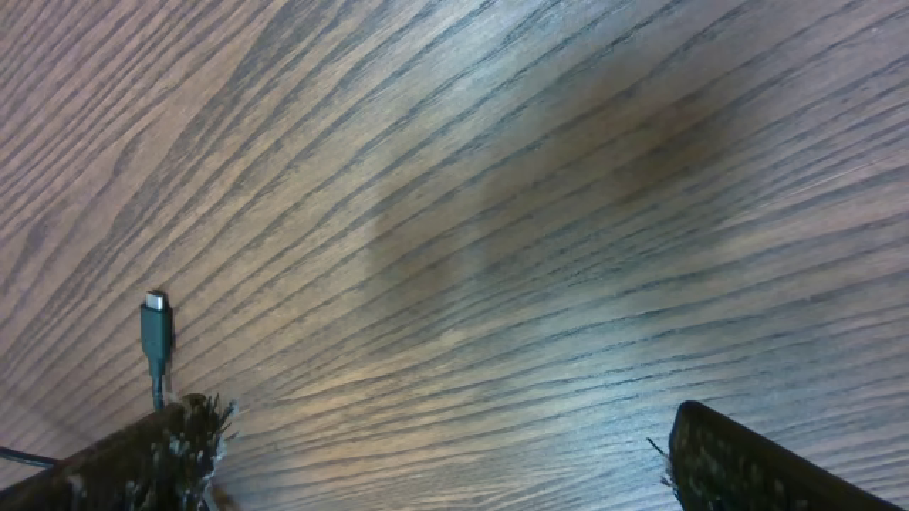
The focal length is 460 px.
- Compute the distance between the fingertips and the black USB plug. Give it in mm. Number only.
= 168
